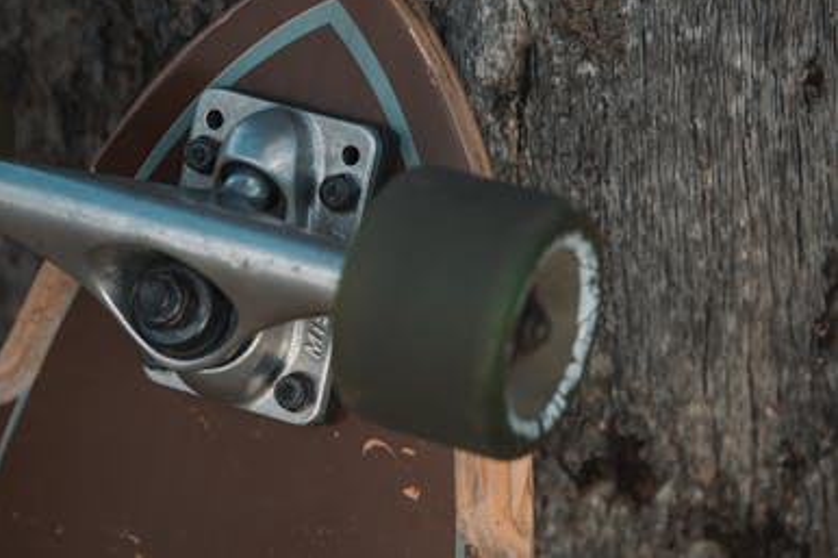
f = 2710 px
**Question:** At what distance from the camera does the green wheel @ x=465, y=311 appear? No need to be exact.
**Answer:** 0.64 meters

